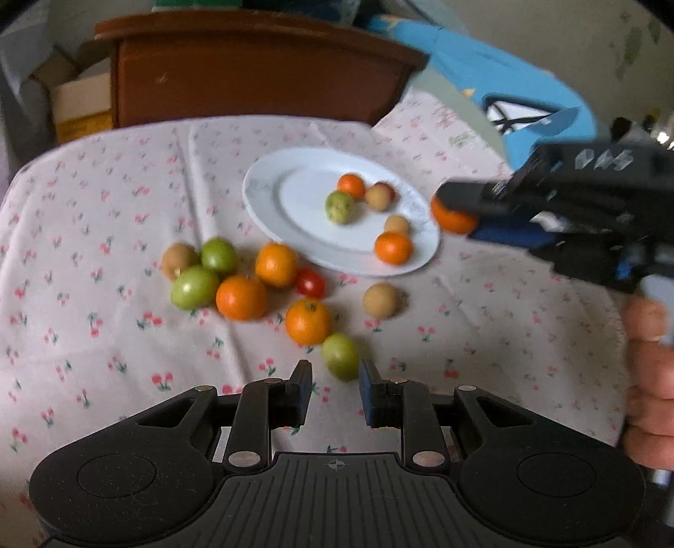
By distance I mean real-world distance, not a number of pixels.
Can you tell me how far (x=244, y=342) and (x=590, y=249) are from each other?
8.57 inches

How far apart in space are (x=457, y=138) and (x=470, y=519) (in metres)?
0.457

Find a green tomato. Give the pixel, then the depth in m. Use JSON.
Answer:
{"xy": [340, 355], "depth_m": 0.188}

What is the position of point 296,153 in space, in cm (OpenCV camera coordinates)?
(-4.8, -15.9, 33.7)

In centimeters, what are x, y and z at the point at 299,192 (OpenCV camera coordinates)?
(-3.9, -9.9, 30.5)

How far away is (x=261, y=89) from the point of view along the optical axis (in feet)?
1.204

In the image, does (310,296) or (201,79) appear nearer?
(310,296)

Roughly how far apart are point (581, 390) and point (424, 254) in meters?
0.225

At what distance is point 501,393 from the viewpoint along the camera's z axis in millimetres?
217

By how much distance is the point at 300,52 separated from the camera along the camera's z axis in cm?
33.9

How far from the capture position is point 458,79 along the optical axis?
36.2cm

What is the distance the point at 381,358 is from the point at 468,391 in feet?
0.408

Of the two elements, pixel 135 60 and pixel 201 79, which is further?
pixel 201 79

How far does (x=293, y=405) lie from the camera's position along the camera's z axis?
99mm

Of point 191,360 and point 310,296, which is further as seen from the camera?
point 310,296

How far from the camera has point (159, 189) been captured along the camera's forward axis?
0.261 metres

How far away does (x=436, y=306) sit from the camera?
0.260m

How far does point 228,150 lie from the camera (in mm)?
329
